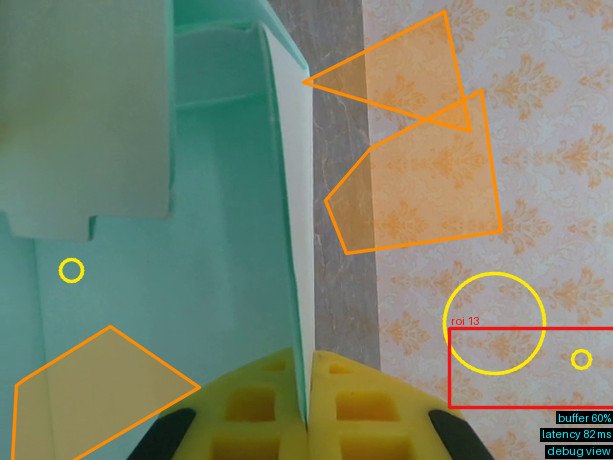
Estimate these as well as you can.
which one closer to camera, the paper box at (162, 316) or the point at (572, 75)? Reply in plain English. Comparing the paper box at (162, 316) with the point at (572, 75), the nearer to the camera is the paper box at (162, 316).
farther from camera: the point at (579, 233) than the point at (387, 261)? nope
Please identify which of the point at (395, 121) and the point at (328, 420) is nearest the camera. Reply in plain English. Looking at the point at (395, 121) and the point at (328, 420), what sits nearer the lens is the point at (328, 420).
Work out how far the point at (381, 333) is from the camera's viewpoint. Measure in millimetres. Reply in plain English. Measured from the camera, the point at (381, 333) is 500 millimeters away.
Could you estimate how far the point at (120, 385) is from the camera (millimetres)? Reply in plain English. From the lens, the point at (120, 385) is about 139 millimeters away.
